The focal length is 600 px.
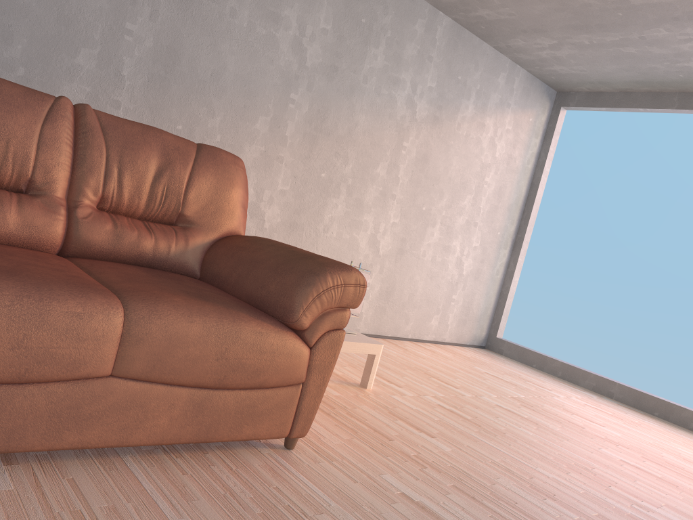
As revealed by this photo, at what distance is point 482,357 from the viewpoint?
200 inches

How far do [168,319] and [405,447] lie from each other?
46.3 inches

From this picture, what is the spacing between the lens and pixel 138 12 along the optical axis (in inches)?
120

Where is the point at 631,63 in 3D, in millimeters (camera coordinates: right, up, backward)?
(2101, 1443, -4420)

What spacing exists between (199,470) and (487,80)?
409 cm

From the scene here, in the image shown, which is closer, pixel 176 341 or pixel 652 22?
pixel 176 341

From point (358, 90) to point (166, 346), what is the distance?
2.87 m

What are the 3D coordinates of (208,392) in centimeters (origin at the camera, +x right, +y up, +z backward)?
(-40, -39, -175)

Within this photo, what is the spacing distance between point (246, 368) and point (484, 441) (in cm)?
141

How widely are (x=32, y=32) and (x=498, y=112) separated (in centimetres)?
356

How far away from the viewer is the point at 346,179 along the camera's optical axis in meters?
4.16

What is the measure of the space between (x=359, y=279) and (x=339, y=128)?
2.22 meters

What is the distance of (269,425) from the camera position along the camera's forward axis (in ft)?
6.28

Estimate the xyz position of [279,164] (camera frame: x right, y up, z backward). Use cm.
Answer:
(-42, 60, -379)

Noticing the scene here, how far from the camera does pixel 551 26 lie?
13.6 ft

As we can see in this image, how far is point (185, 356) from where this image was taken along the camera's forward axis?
1.65 meters

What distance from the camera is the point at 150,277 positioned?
1.94 m

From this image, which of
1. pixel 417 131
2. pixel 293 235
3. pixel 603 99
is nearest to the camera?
pixel 293 235

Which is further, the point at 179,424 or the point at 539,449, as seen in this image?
the point at 539,449

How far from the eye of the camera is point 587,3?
12.0 feet

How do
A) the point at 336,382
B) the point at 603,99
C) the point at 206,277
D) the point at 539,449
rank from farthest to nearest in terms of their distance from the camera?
the point at 603,99 > the point at 336,382 > the point at 539,449 > the point at 206,277

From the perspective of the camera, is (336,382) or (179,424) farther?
(336,382)

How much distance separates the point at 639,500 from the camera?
2472mm
